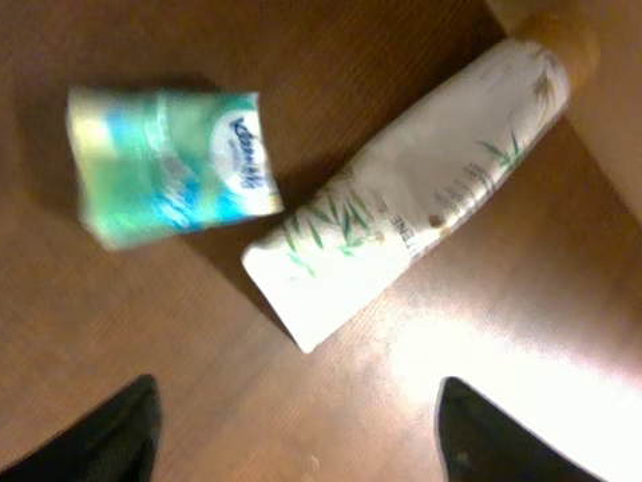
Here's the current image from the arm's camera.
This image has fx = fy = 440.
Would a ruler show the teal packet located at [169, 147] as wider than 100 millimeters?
no

